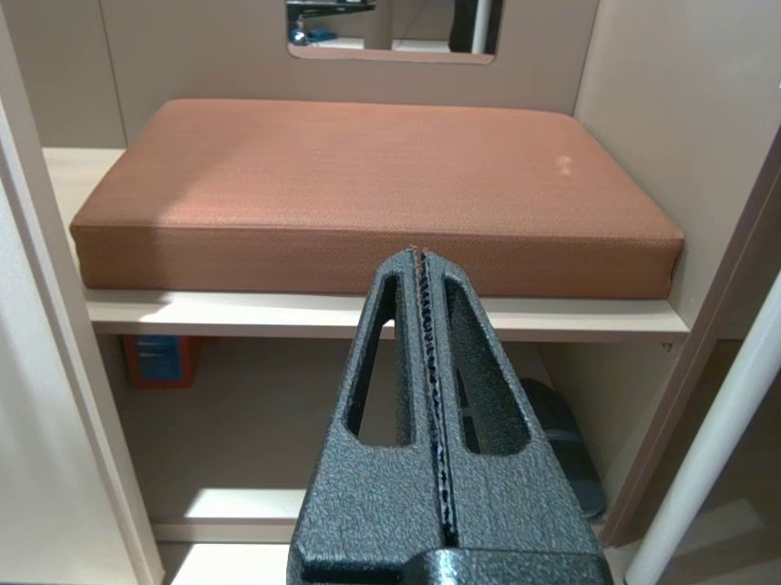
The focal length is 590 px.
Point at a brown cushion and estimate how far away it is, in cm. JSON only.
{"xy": [367, 181], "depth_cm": 72.4}
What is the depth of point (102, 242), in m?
0.646
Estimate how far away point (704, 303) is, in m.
0.633
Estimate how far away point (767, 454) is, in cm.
105.0
